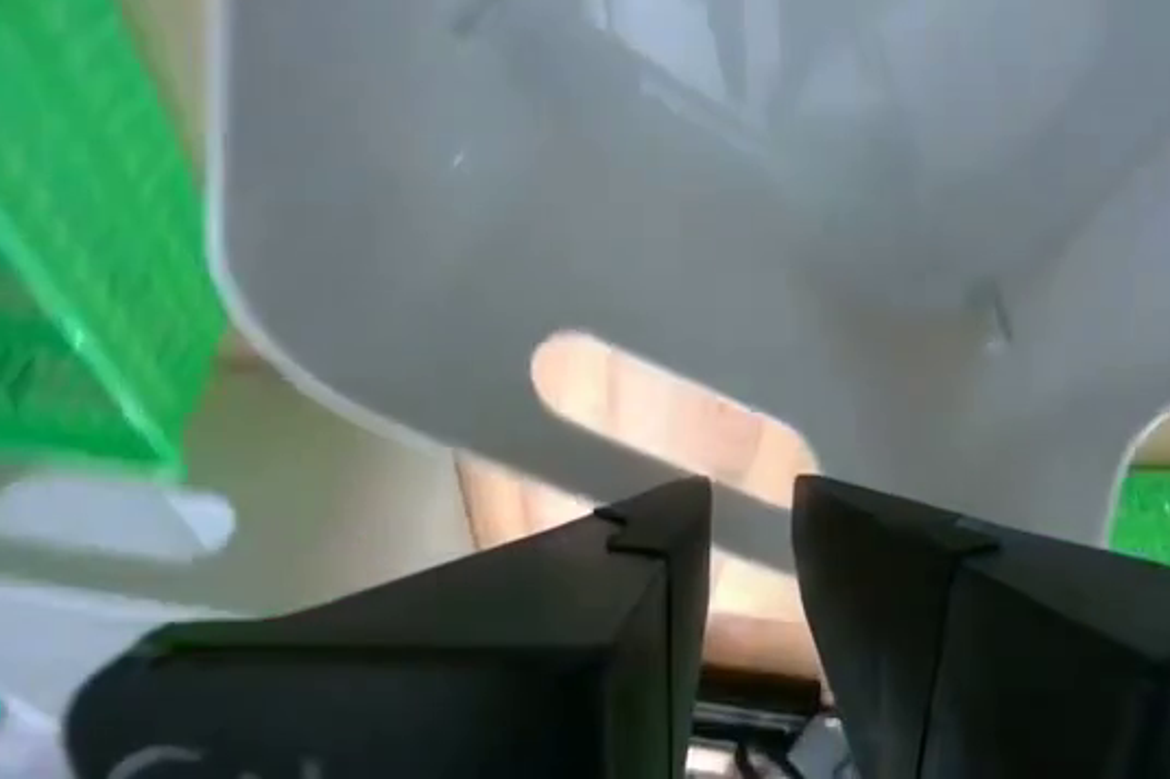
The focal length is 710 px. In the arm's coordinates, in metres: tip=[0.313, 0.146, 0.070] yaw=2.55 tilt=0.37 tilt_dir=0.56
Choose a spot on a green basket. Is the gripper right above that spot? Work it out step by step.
Green basket: at (101, 306)
Where the gripper would land: (781, 266)
Gap right in the picture ≈ -0.121 m
Gap up in the picture ≈ 0.016 m, ignoring height (the point only appears below the landing spot because of the viewpoint)
Picture right, in the arm's axes = (cos(yaw), sin(yaw)) = (cos(2.55), sin(2.55)) = (-0.830, 0.558)
Picture up, in the arm's axes = (-sin(yaw), cos(yaw)) = (-0.558, -0.830)
Move = gap right * picture right + gap up * picture up = -0.121 * (-0.830, 0.558) + 0.016 * (-0.558, -0.830) = (0.092, -0.081) m
Goal = tip + move = (0.313, 0.146) + (0.092, -0.081) = (0.405, 0.065) m
Distance to move = sqrt(0.092^2 + (-0.081)^2) = 0.123 m
Lined up (within 0.02 m)? 0.123 >= 0.02, so no
